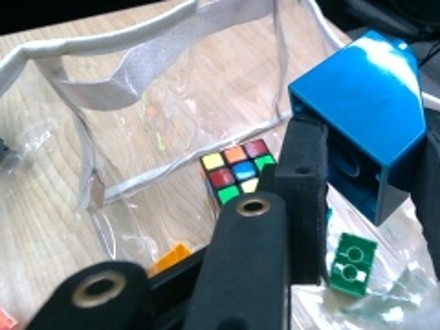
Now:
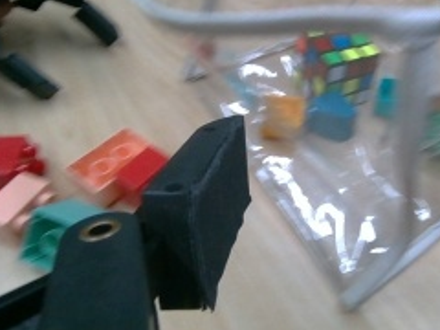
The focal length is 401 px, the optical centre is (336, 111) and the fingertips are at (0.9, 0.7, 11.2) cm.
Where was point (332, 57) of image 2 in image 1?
[228, 194]
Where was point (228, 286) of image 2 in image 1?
out of view
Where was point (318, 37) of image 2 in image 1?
[215, 170]
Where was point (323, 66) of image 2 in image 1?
[219, 205]
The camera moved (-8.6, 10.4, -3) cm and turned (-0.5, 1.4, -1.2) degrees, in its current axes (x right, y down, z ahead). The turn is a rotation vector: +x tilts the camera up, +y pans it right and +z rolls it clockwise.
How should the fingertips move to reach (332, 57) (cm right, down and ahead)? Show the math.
Match in image 1: (228, 194)
Lens distortion: small
Corrected for the turn = (228, 194) rotated by (0.5, -1.4, 1.2) degrees = (216, 189)
Disparity in y = 189 − 57 = 132 px
Pixels from centre = 189 − 111 = 78 px
Depth = (focal length × move down − pixels from centre × move ahead) / disparity = (401 × 10.4 − 78 × (-3)) / 132 = (4170.4 − (-234)) / 132 = 4404.4 / 132 = 33.4 cm
Right of the camera = (x − centre x) × depth / focal length = (332 − 336) × 33.4 / 401 = -0.3 cm
Down from the camera = (y − centre y) × depth / focal length = (57 − 111) × 33.4 / 401 = -4.5 cm
From the fingertips = (right, down, depth) − fingertips = (-0.3, -4.5, 33.4) − (0.9, 0.7, 11.2) = (-1.2, -5.2, 22.2) cm
If I closed now, would that point be between the fingertips? no
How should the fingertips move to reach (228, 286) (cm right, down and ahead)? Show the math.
Match in image 1: out of view, so can't triangulate
Depth ≈ 24.6 cm
Right of the camera = (x − centre x) × depth / focal length = (228 − 336) × 24.6 / 401 = -6.6 cm
Down from the camera = (y − centre y) × depth / focal length = (286 − 111) × 24.6 / 401 = 10.7 cm
From the fingertips = (right, down, depth) − fingertips = (-6.6, 10.7, 24.6) − (0.9, 0.7, 11.2) = (-7.5, 10.0, 13.4) cm
If I closed now, would that point be between the fingertips? no
